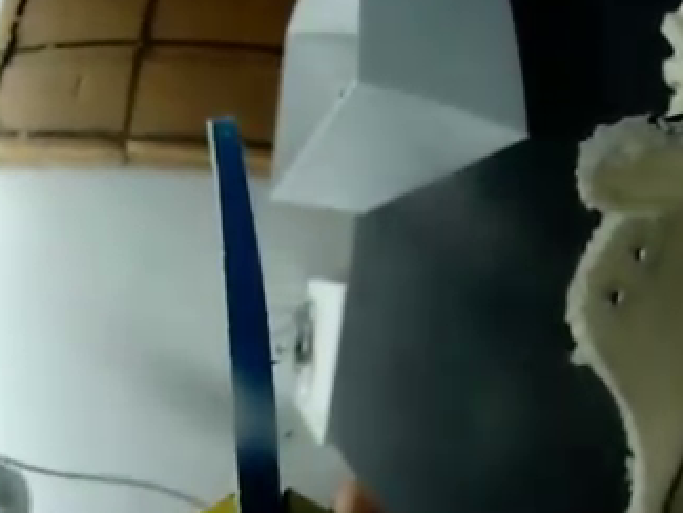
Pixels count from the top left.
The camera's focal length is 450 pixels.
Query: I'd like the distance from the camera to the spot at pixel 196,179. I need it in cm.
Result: About 142.2 cm.
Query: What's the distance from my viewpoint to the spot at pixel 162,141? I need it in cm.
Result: About 128.2 cm.
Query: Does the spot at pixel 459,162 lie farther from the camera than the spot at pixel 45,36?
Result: No.
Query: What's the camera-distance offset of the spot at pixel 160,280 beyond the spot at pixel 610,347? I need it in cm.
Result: About 124.6 cm.
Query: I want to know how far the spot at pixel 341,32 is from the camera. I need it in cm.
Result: About 61.7 cm.
